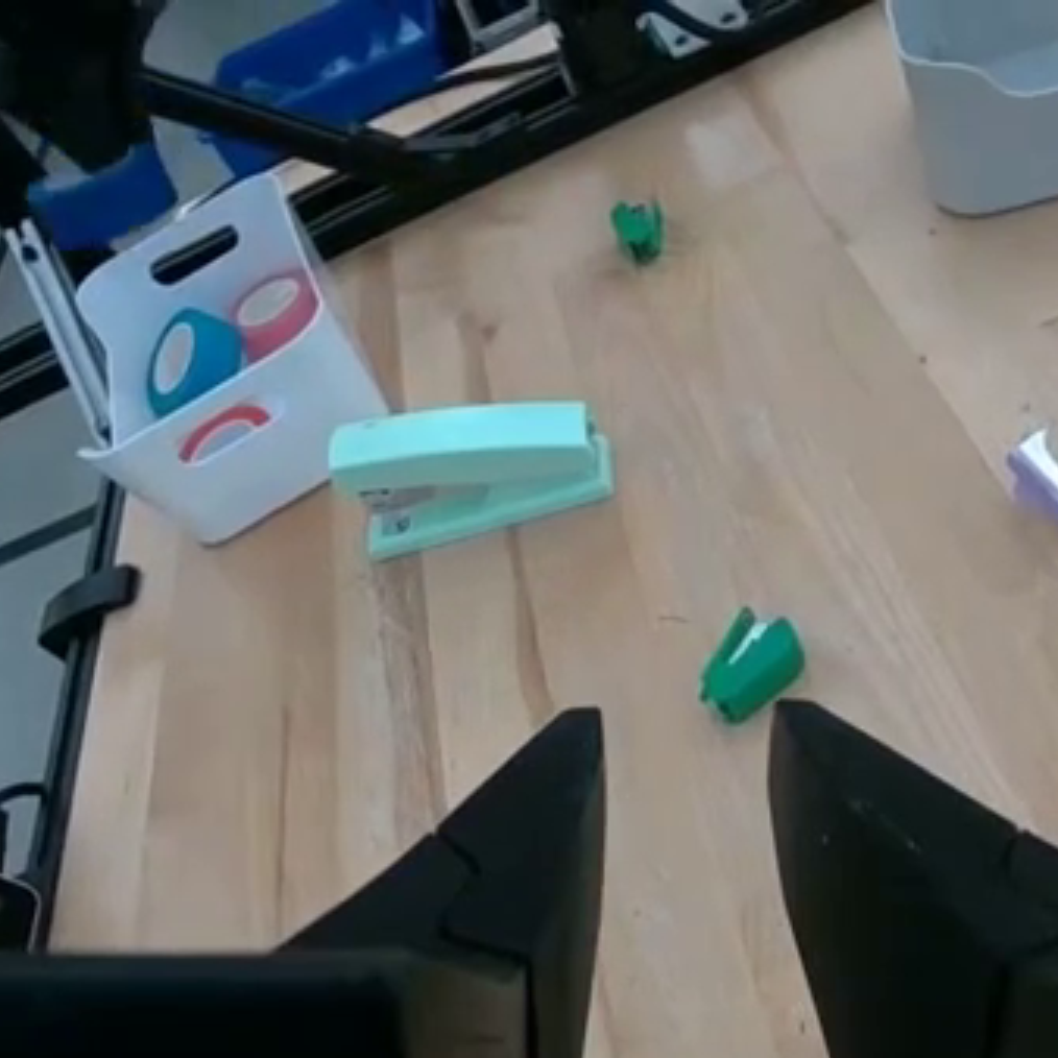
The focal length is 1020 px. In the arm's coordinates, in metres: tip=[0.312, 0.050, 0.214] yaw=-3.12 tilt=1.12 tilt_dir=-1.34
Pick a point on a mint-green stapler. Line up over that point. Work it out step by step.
Mint-green stapler: at (458, 471)
Going straight down, the gripper lands: below the picture
Gap right in the picture ~ -0.140 m
Gap up in the picture ~ 0.255 m
Picture right, in the arm's axes = (cos(yaw), sin(yaw)) = (cos(-3.12), sin(-3.12)) = (-1.000, -0.022)
Picture up, in the arm's axes = (-sin(yaw), cos(yaw)) = (0.022, -1.000)
Move = gap right * picture right + gap up * picture up = -0.140 * (-1.000, -0.022) + 0.255 * (0.022, -1.000) = (0.146, -0.252) m
New position = tip + move = (0.312, 0.050) + (0.146, -0.252) = (0.458, -0.202) m
Length of the move = sqrt(0.146**2 + (-0.252)**2) = 0.291 m
Lined up before the move (within 0.02 m)? 0.291 >= 0.02, so no
